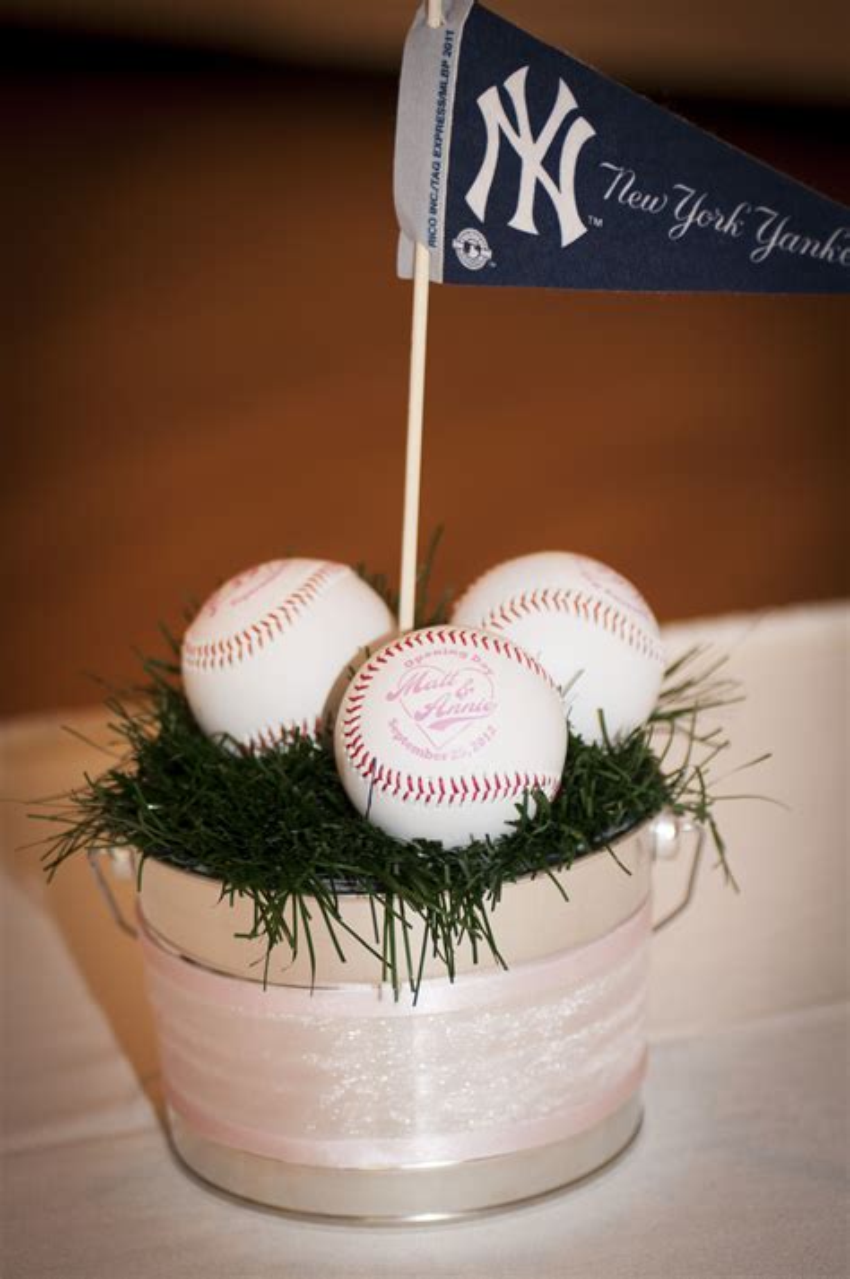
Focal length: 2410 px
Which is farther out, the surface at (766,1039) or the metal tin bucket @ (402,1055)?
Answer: surface at (766,1039)
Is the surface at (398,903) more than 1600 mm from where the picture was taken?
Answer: no
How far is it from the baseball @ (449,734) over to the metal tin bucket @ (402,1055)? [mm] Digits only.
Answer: 106
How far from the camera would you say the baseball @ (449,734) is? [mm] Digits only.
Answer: 760
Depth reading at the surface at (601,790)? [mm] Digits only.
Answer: 809
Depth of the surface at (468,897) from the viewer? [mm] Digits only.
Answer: 755
